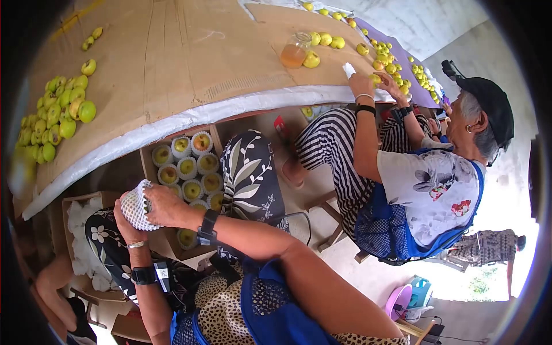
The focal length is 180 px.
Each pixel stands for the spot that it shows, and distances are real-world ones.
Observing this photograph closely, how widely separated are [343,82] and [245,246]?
1.958 ft

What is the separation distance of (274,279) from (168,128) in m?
0.377

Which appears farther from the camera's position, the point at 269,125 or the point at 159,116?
the point at 269,125

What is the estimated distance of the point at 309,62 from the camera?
457 mm

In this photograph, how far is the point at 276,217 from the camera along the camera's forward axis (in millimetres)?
353

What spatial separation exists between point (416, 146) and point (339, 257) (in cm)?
70.0

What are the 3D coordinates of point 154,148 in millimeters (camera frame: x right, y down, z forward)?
(-440, -111, 534)

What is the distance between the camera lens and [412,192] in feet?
1.036

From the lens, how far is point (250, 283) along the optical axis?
241 millimetres

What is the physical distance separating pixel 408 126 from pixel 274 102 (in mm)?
550

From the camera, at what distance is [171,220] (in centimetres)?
27.3

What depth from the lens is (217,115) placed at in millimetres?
376

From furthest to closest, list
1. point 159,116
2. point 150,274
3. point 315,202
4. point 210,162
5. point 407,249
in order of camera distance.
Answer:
point 315,202 > point 210,162 > point 407,249 > point 159,116 > point 150,274

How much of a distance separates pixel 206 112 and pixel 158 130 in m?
0.120

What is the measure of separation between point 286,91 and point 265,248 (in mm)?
387

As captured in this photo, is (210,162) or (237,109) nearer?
(237,109)

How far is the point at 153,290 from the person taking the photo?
235 millimetres

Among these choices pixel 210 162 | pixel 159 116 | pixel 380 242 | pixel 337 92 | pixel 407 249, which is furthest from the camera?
pixel 210 162

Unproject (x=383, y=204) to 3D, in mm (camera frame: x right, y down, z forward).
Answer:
(315, 74, 435)

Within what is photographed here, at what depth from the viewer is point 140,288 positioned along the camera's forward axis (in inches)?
8.56

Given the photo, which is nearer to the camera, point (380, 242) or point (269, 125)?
point (380, 242)

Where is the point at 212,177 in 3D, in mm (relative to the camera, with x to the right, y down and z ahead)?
(-216, -3, 591)

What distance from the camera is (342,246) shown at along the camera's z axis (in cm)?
89.3
